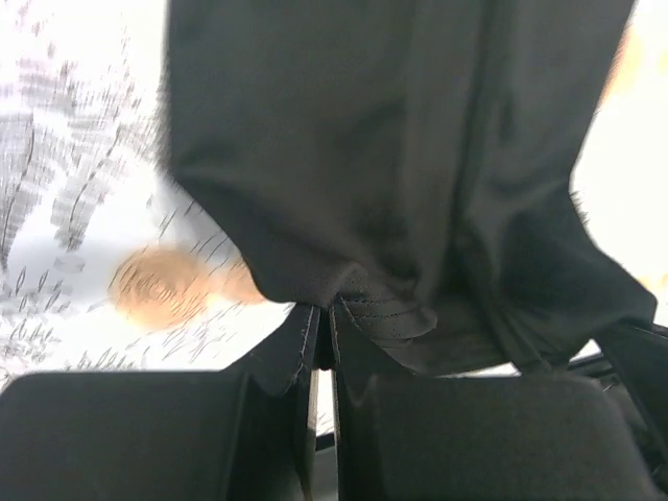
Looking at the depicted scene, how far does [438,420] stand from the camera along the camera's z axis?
3.0cm

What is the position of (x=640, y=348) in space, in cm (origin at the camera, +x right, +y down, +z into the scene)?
(15.2, 4.5, 19.5)

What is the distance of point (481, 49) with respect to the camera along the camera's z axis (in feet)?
0.617

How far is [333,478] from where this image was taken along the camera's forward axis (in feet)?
0.923

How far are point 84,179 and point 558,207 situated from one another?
0.835 ft

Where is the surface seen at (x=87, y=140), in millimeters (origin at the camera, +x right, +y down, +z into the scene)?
(-82, -39, 140)

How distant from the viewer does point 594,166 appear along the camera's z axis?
0.878 feet

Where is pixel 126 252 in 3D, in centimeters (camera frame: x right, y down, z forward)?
(-7.9, -0.1, 16.1)

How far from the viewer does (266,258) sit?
17.3 cm

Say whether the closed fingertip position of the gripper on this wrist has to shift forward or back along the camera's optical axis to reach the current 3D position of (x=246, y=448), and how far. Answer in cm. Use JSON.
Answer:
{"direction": "back", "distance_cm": 10.4}

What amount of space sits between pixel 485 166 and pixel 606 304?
0.315 feet

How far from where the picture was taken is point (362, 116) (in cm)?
17.2

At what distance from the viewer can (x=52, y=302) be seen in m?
0.156

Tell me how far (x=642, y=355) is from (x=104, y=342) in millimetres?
247

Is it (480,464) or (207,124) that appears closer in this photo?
(480,464)

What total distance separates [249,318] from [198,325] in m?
0.024

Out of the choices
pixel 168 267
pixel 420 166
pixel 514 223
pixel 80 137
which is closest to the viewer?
pixel 80 137

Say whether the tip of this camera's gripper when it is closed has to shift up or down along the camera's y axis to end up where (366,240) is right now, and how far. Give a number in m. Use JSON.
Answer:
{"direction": "up", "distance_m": 0.025}

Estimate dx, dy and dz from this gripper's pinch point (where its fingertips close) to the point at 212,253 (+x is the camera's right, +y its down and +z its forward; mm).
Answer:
(-47, -19, 27)

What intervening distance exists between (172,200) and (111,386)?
0.455 feet

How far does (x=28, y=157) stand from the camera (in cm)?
13.5

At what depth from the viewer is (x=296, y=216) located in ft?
0.561

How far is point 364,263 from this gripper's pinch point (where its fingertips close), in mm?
54

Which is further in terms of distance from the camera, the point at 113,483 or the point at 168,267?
the point at 168,267

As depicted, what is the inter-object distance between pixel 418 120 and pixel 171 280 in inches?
5.09

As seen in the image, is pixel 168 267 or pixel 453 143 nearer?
pixel 168 267

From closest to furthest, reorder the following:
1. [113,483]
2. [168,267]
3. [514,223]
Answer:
[113,483] < [168,267] < [514,223]
